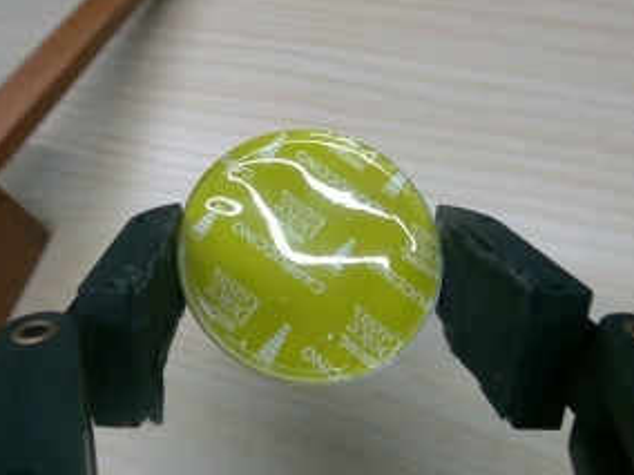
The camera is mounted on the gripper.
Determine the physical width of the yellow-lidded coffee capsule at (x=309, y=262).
About 46 mm.
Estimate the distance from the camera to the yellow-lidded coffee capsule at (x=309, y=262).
About 83 mm.
